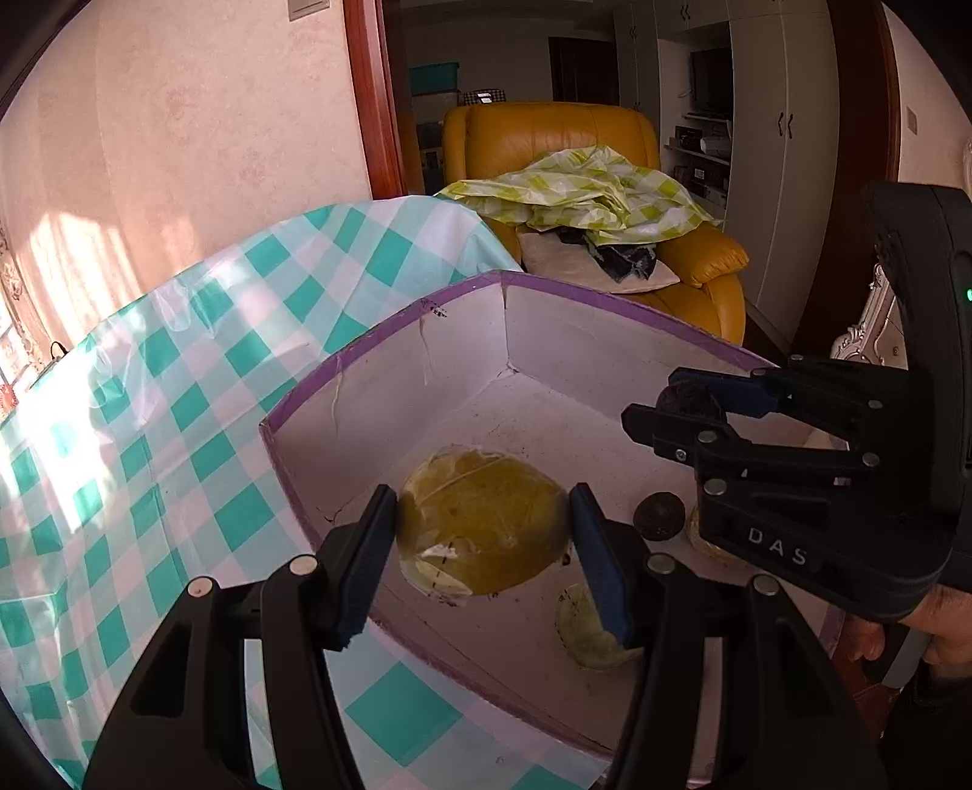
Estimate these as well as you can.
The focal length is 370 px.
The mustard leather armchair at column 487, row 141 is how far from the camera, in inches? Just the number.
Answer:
43.5
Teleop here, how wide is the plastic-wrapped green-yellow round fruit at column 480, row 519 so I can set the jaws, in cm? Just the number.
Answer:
5.2
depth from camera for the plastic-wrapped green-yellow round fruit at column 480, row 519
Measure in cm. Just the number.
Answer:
10.0
